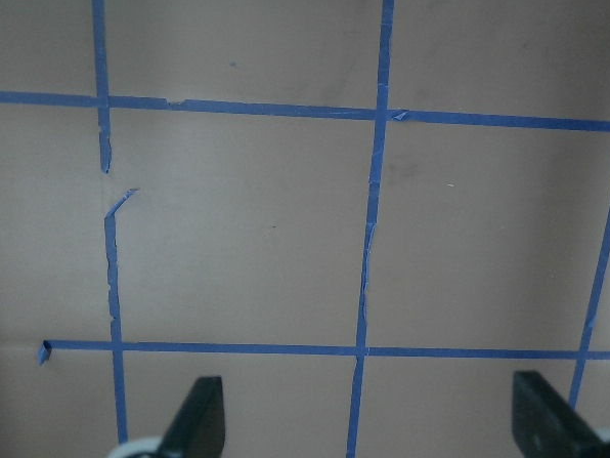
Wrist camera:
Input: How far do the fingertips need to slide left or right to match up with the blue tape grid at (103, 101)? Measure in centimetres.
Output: 21.0 centimeters to the left
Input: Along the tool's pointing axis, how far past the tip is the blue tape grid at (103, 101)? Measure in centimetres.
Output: 26.2 centimeters
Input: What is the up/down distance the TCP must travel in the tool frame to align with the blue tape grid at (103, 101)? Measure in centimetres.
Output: 12.7 centimeters up
